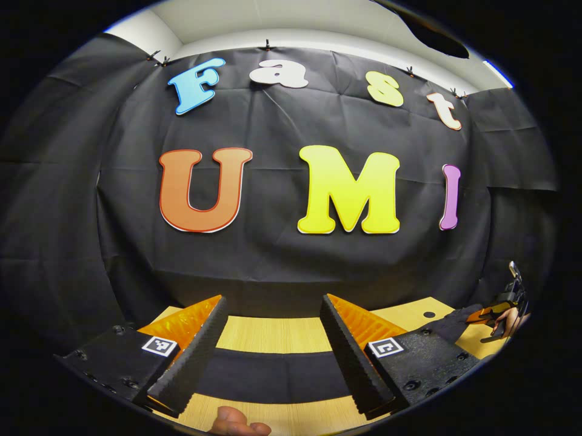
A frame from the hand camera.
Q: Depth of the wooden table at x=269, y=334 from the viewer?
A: 526 millimeters
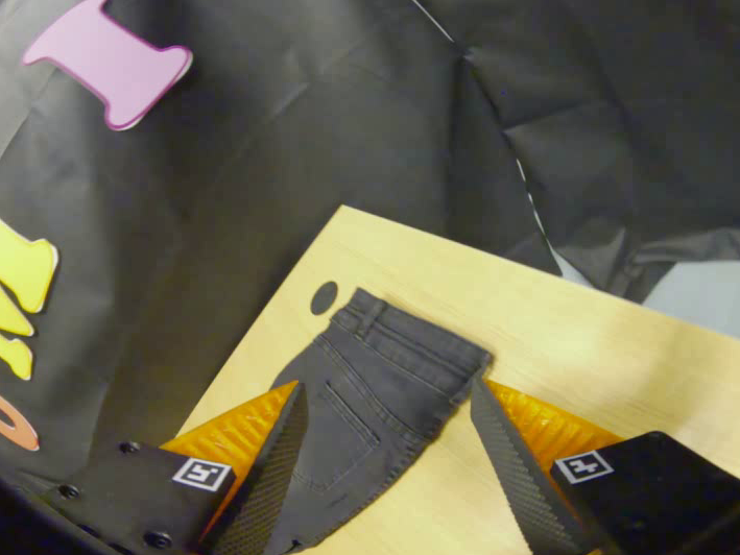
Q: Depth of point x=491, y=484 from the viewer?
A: 178 millimeters
